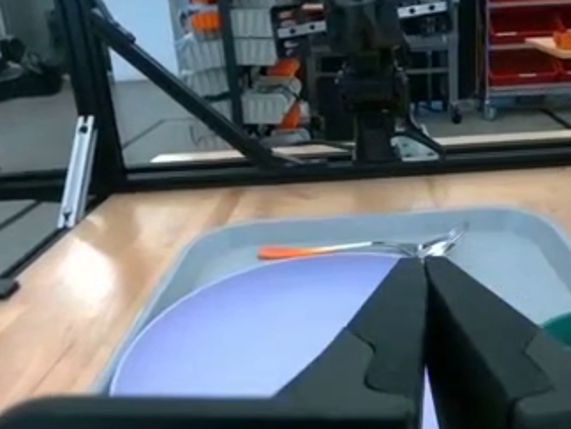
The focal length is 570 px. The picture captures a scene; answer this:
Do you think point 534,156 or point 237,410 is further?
point 534,156

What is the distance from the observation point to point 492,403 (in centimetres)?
6.3

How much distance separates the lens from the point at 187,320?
1.339 feet

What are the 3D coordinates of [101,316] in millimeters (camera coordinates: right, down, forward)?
(-146, 82, 491)

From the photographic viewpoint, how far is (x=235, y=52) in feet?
9.12

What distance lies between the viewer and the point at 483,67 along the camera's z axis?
406.3 centimetres

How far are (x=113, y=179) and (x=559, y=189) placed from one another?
1.859 feet

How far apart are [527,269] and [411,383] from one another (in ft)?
1.50

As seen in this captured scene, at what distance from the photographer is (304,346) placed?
0.41 metres

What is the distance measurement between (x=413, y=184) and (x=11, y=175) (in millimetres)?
547

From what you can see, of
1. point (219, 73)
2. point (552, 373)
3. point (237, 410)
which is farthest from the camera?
point (219, 73)

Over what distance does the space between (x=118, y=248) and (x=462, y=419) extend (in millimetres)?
580

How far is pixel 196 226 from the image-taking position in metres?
0.65

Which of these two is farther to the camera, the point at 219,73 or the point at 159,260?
the point at 219,73

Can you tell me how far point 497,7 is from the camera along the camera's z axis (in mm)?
3958

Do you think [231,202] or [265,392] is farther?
[231,202]

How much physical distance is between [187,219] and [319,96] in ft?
10.27

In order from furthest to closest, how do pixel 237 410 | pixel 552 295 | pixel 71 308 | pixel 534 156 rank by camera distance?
pixel 534 156
pixel 71 308
pixel 552 295
pixel 237 410

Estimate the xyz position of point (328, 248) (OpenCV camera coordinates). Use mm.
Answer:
(43, 32, 550)

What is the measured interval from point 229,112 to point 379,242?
2.43 meters

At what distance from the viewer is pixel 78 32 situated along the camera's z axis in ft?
2.39

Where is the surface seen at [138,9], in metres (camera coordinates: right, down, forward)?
(-1.242, -1.757, 5.027)

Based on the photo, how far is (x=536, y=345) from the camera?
6.8 cm
